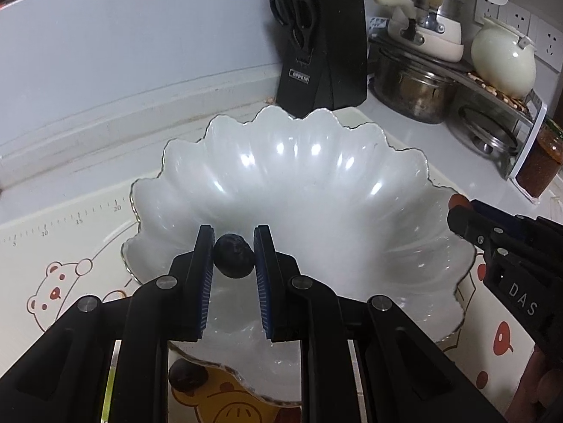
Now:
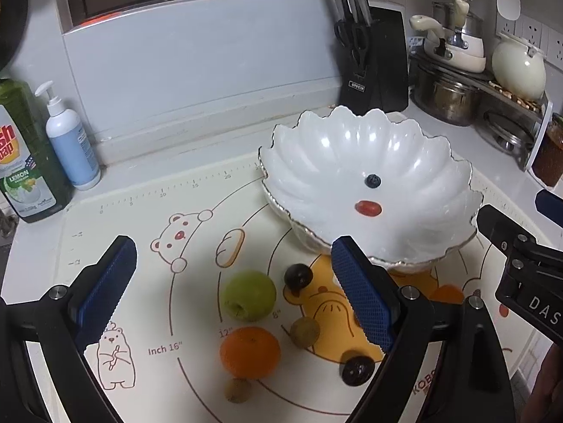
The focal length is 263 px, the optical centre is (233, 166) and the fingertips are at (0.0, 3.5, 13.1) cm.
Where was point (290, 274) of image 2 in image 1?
[174, 376]
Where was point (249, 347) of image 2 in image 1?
out of view
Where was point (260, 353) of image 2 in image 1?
out of view
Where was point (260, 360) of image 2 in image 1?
out of view
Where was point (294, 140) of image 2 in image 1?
[200, 159]
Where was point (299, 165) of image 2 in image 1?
[204, 197]
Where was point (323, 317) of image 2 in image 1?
out of view
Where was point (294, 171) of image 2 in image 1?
[196, 207]
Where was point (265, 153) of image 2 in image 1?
[144, 188]
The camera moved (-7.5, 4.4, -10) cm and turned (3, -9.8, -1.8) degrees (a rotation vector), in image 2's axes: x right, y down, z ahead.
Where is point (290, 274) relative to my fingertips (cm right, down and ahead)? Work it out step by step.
Match in image 1: (174, 376)
Lens distortion: too large to triangulate
Estimated depth ≈ 23.0 cm
Right of the camera ≈ 5.4 cm
Down from the camera ≈ 10.3 cm
From the fingertips = (right, down, depth) - fingertips = (5.4, 10.3, 23.0) - (0.0, 3.5, 13.1) = (5.4, 6.8, 9.9) cm
Between the fingers? no
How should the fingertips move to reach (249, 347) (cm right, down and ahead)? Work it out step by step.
Match in image 1: out of view, so can't triangulate
Estimated depth ≈ 16.1 cm
Right of the camera ≈ 1.2 cm
Down from the camera ≈ 13.4 cm
From the fingertips = (right, down, depth) - fingertips = (1.2, 13.4, 16.1) - (0.0, 3.5, 13.1) = (1.2, 9.9, 3.0) cm
Between the fingers? no
